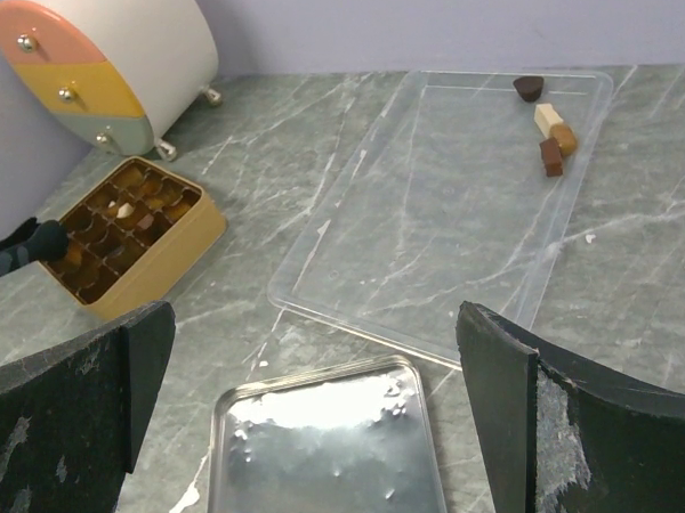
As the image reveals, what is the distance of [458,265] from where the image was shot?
0.466 m

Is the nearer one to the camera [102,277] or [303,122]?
[102,277]

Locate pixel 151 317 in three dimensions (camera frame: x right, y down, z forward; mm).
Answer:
(-51, 16, 131)

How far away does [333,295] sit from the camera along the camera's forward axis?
0.487 metres

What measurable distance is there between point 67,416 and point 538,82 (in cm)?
58.8

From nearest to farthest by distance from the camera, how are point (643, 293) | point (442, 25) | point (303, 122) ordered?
point (643, 293) < point (442, 25) < point (303, 122)

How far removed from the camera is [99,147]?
739mm

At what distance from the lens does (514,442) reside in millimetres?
104

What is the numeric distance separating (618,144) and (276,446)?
0.435 metres

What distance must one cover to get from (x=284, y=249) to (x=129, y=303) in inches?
6.92

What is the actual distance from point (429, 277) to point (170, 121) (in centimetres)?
45.6

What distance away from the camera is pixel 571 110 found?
0.541 meters

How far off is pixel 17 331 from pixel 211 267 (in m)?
0.267

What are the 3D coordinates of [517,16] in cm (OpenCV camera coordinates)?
(20.2, -27.7, 56.9)

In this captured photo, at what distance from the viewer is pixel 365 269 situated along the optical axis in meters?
0.495

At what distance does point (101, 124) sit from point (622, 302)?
0.670 meters

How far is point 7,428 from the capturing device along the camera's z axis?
0.241 ft

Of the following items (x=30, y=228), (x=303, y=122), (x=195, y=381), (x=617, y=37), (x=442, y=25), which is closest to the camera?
(x=195, y=381)

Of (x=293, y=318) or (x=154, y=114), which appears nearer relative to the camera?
(x=293, y=318)

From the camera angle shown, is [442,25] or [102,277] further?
[442,25]

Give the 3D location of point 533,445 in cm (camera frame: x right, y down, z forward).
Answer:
(3.6, 3.6, 9.4)

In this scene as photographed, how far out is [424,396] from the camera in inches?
15.73

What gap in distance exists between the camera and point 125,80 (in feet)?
1.934
